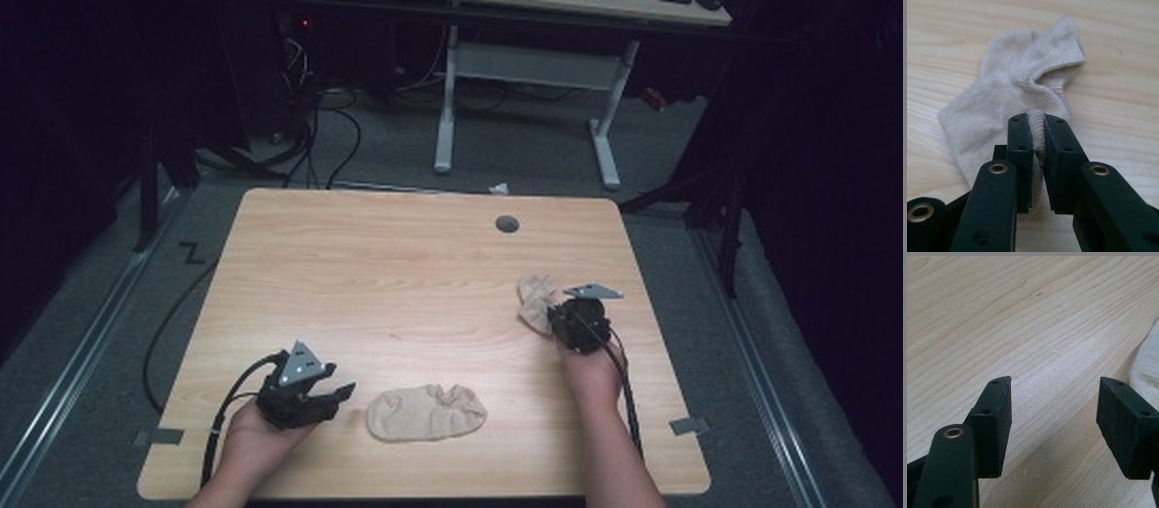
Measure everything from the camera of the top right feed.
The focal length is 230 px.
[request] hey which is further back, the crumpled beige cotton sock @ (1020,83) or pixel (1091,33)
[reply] Pixel (1091,33)
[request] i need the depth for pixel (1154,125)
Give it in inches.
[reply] 5.8 inches
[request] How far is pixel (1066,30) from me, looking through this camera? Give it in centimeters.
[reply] 17.3 centimeters
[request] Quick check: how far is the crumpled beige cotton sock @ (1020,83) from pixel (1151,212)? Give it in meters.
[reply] 0.098 meters
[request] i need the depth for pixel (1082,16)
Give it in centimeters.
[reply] 19.8 centimeters
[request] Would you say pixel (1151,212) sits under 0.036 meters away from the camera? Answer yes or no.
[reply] No
